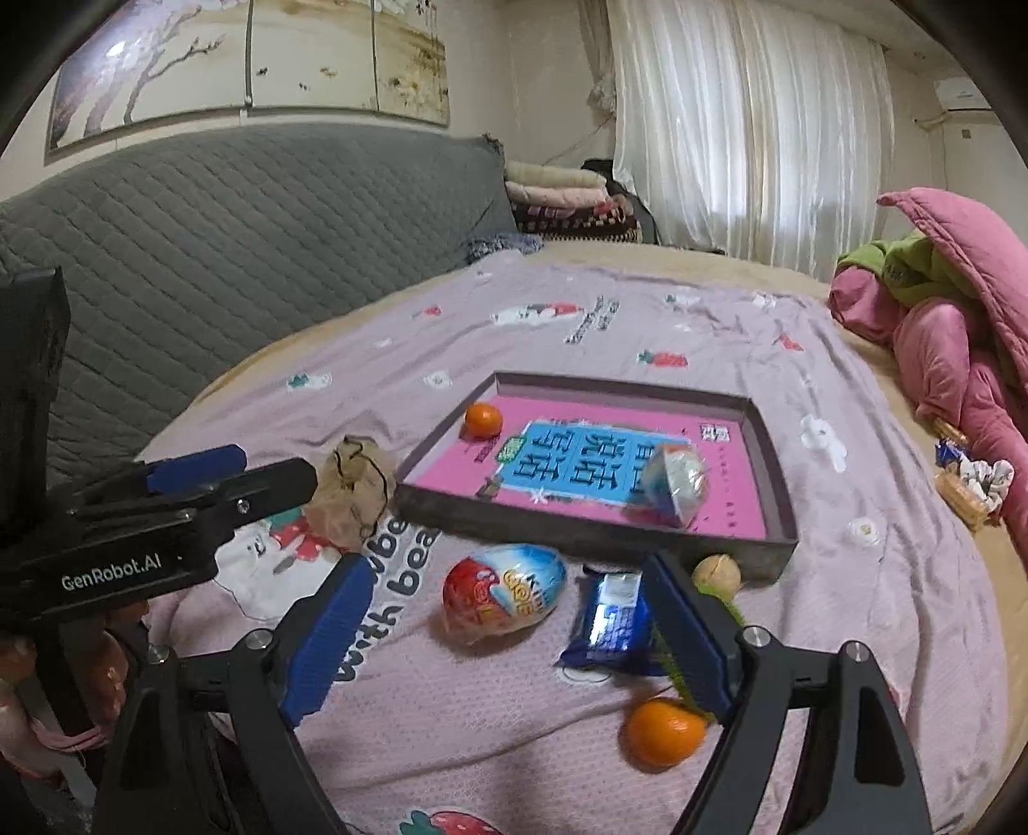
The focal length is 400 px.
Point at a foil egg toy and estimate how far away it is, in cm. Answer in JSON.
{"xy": [504, 601], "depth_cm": 19.6}
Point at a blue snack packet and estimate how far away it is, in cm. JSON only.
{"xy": [610, 620], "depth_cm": 20.2}
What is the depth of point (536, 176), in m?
1.642
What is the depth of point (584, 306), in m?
0.729
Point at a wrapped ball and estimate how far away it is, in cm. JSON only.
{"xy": [674, 485], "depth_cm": 24.8}
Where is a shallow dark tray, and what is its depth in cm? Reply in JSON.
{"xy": [578, 537], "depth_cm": 25.7}
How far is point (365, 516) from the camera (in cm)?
26.2
